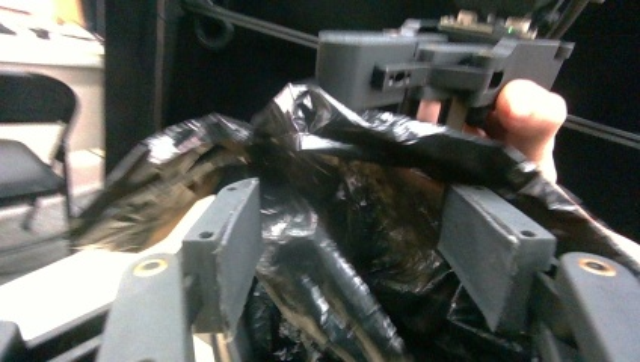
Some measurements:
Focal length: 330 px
- camera proximity point (49, 73) vs point (485, 159): Point (485, 159).
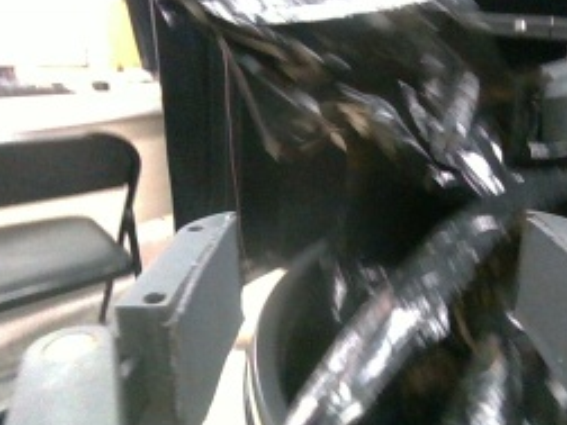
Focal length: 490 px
- camera proximity point (30, 95) vs point (147, 151): Point (30, 95).
